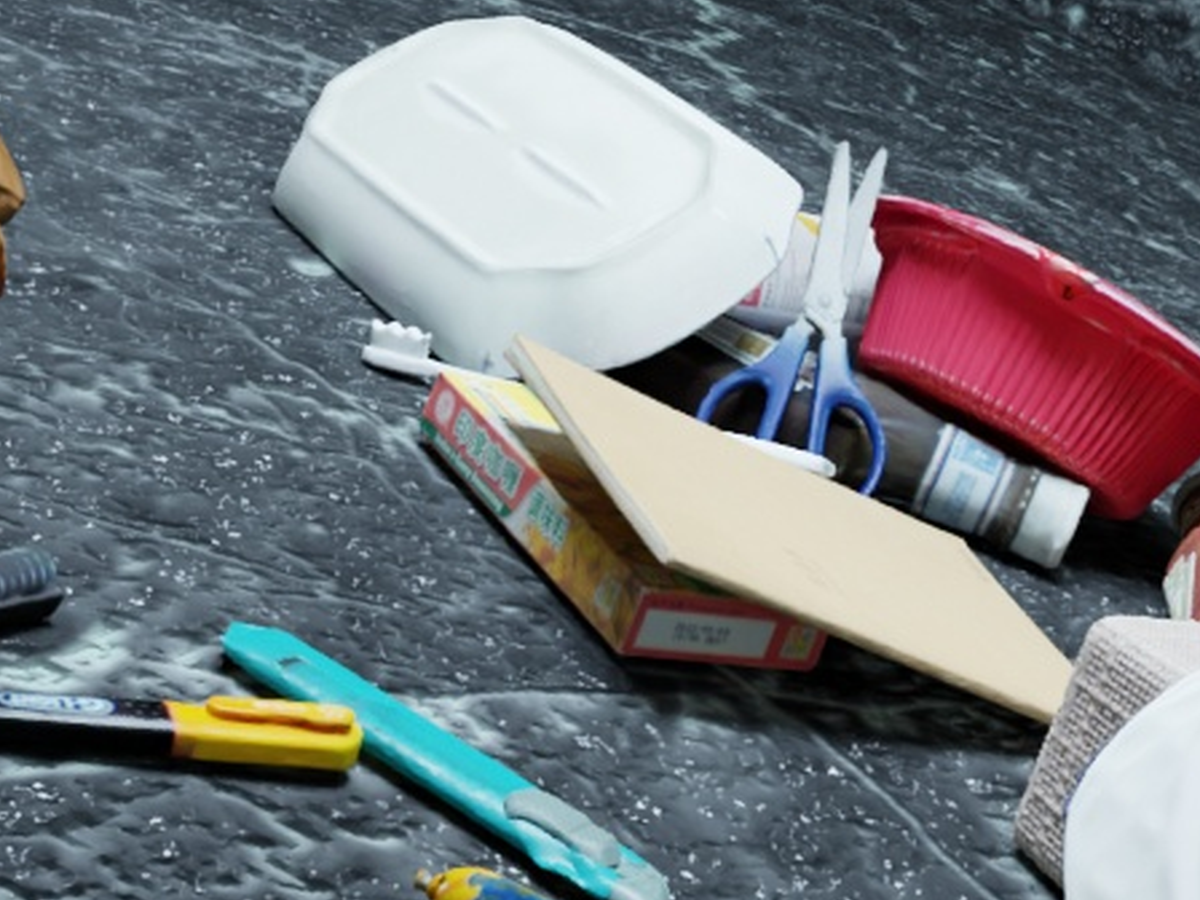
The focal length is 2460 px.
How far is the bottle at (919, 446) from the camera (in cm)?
97.5
